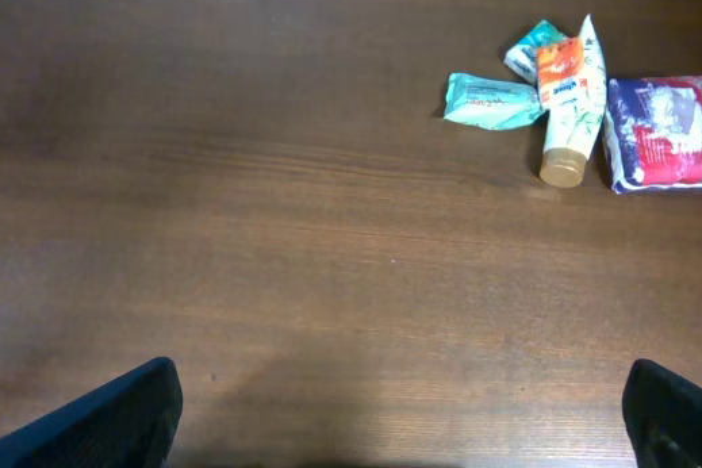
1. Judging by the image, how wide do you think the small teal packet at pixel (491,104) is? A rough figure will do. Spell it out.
six centimetres
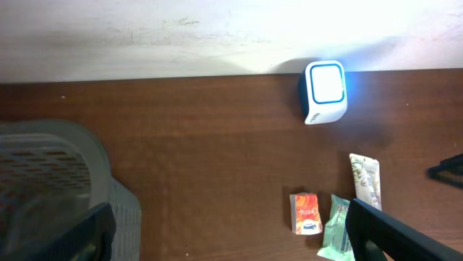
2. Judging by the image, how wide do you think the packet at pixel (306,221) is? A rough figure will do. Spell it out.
five centimetres
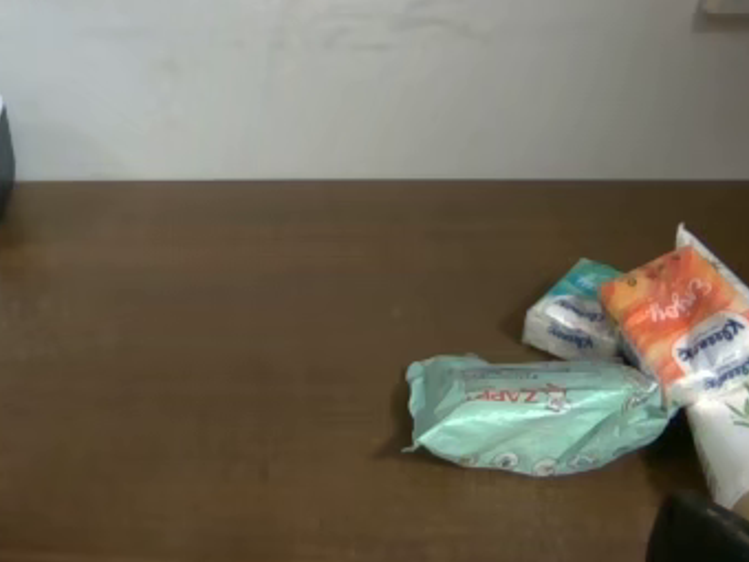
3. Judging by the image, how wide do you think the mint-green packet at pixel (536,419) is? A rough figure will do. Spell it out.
five centimetres
